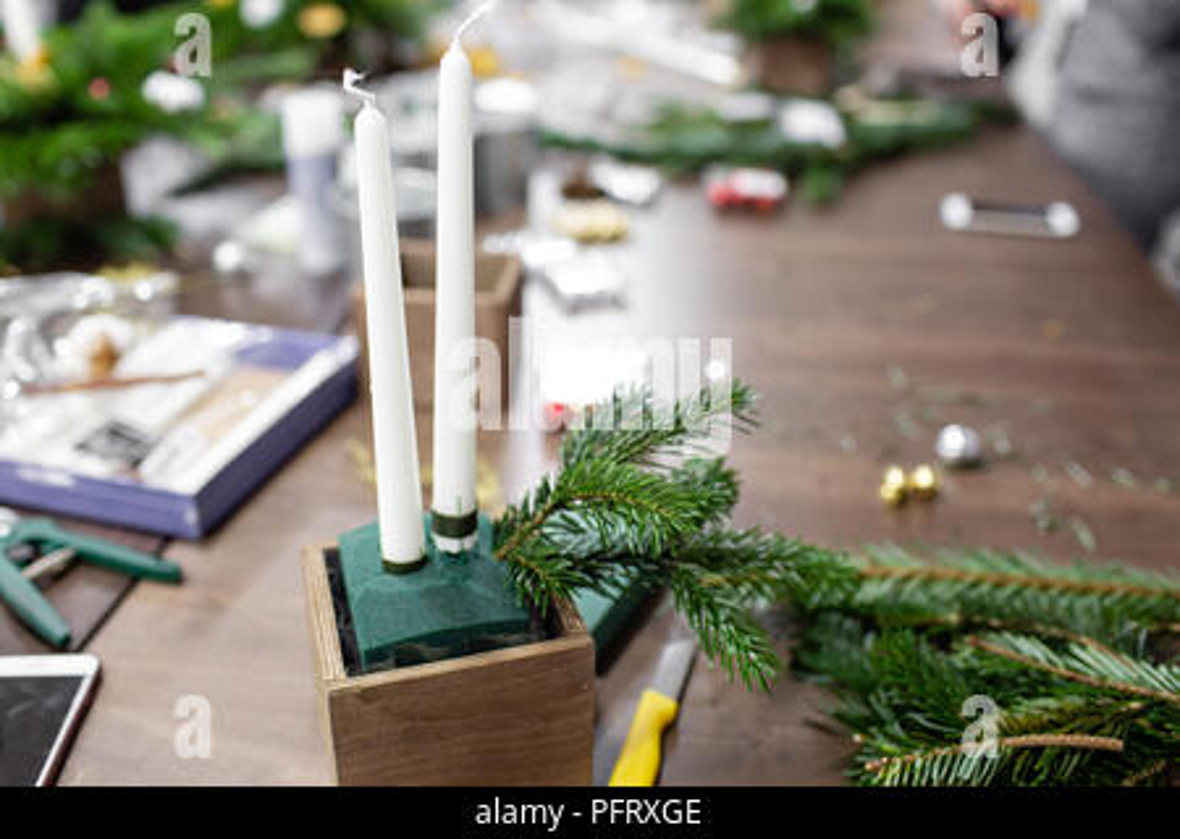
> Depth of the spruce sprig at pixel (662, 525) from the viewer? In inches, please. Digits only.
24.9
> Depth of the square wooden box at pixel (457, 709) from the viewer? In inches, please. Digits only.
25.0
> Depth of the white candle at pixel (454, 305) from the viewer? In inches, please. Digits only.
23.9
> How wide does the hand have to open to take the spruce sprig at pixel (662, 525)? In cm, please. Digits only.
11.1
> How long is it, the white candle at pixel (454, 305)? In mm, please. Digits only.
215
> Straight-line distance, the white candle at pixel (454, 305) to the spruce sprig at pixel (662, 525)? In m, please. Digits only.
0.128
